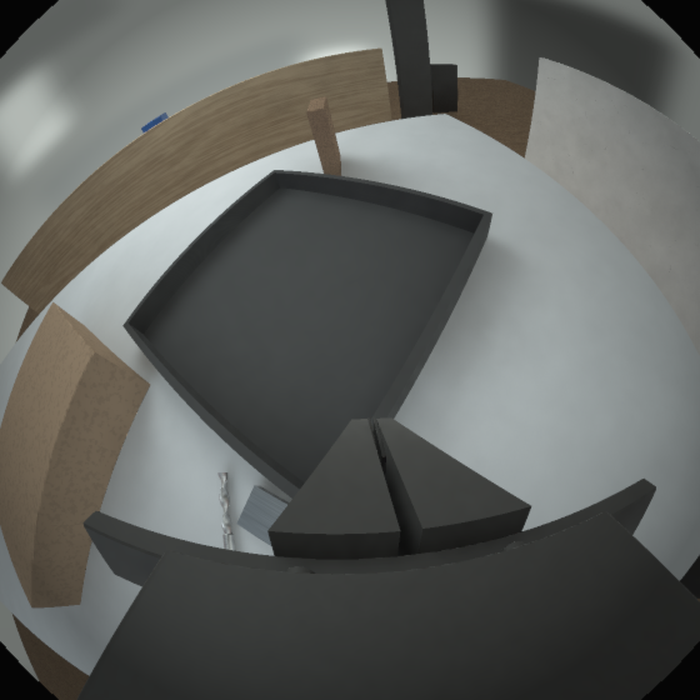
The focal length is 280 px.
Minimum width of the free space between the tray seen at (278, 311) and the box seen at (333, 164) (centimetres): 2.1 cm
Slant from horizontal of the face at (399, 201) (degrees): 90 deg
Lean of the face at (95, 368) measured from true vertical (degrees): 1 deg
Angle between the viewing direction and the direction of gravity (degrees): 28 deg
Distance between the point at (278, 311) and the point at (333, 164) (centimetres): 16.8 cm
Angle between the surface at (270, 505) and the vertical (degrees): 89 deg
